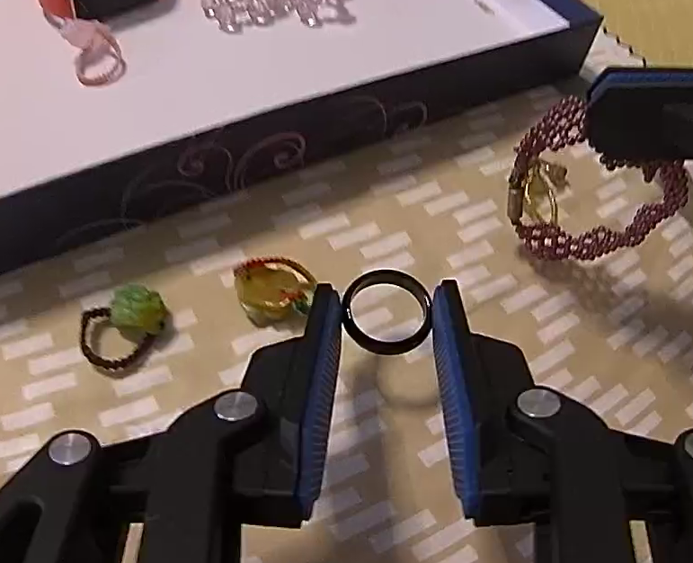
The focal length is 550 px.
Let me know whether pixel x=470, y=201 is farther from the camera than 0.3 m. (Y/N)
N
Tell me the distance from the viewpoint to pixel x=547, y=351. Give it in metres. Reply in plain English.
Around 0.155 m.
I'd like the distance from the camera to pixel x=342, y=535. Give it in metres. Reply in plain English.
0.125 m, roughly.
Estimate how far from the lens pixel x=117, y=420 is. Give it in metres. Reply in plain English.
0.132 m from the camera.
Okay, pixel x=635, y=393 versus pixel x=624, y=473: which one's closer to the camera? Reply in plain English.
Closer: pixel x=624, y=473
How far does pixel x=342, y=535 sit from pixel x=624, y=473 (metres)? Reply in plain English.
The distance is about 0.074 m.
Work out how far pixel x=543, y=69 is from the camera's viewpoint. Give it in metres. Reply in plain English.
I'd say 0.207 m.
